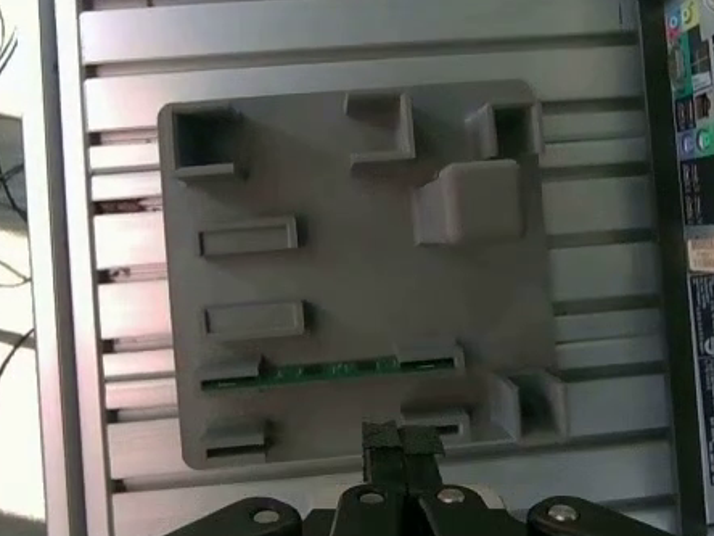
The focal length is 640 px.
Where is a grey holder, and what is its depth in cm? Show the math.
Position in the image: (328, 158)
Opposite edges: (169, 287), (549, 257)
Size in the image = sqrt((549 - 169)^2 + (287 - 257)^2) = 381 px
Actual size: about 21.8 cm
Depth = focal length * actual size / size in the image = 640 * 21.8 / 381 = 36.6 cm
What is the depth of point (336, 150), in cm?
36.5
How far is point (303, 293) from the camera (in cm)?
36.1
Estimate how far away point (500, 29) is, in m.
0.379
